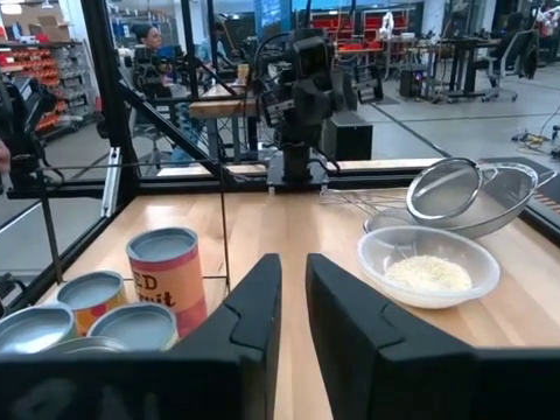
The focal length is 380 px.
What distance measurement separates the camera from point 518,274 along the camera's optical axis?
0.49 meters

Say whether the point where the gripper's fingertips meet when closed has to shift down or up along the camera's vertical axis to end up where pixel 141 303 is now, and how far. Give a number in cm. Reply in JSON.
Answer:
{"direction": "down", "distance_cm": 5.8}

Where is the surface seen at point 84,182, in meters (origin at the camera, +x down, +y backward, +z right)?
(-0.062, -0.835, -0.445)

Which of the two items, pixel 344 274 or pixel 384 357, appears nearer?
pixel 384 357

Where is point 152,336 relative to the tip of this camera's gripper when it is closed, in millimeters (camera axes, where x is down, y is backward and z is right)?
(75, -163, -99)

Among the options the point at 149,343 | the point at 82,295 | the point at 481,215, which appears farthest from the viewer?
the point at 481,215

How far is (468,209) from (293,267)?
0.890 ft

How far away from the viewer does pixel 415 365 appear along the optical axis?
0.05 metres

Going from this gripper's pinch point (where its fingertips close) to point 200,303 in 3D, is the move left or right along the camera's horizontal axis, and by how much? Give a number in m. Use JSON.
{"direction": "left", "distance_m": 0.081}

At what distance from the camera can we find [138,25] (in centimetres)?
325.0

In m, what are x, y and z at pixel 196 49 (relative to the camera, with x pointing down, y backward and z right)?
(-1.069, -2.480, -0.559)

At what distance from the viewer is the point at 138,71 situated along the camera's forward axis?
2008 mm

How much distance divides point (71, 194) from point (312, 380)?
70.5 cm

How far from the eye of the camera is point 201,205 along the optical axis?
0.74 meters

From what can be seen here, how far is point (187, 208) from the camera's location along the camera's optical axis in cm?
73.5

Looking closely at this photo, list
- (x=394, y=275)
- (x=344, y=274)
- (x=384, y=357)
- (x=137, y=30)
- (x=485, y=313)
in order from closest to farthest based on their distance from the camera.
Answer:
(x=384, y=357), (x=344, y=274), (x=485, y=313), (x=394, y=275), (x=137, y=30)

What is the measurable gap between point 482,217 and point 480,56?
5529 mm

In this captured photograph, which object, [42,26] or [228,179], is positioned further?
[42,26]

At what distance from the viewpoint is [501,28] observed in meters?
4.95

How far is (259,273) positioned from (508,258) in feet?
1.80

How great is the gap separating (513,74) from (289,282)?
19.479 ft

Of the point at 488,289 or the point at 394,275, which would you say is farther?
the point at 394,275

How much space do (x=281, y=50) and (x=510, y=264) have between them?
0.47 meters

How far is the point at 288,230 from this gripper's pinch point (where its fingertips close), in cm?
52.6

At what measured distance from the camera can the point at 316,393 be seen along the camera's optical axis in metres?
0.34

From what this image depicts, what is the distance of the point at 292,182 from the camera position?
0.78 m

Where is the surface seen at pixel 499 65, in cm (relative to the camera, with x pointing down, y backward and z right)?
(-188.8, -503.3, 287.5)
